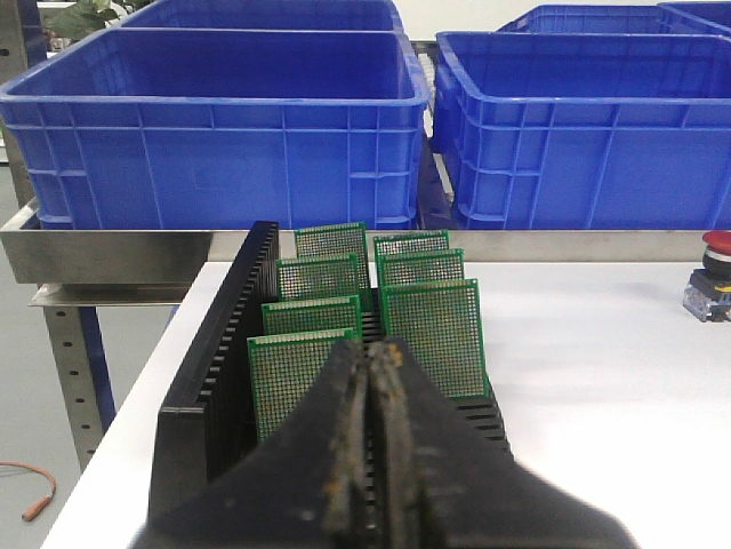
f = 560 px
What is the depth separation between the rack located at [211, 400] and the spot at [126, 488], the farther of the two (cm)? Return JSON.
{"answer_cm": 6.8}
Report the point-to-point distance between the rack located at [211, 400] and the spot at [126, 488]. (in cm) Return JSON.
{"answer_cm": 11.9}
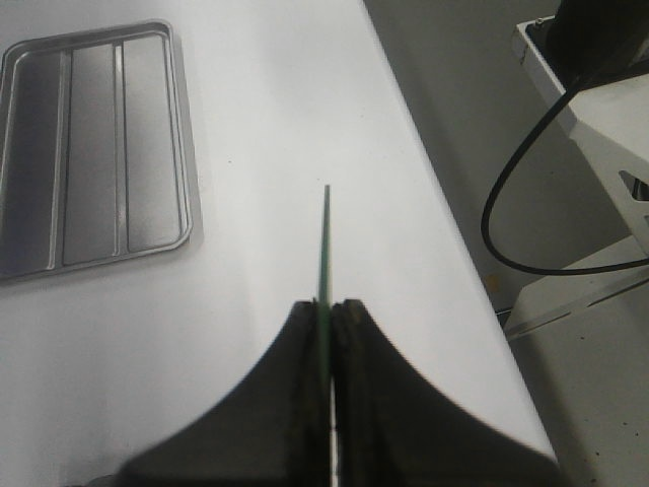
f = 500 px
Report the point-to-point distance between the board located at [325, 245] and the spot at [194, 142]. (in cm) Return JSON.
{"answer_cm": 13.5}
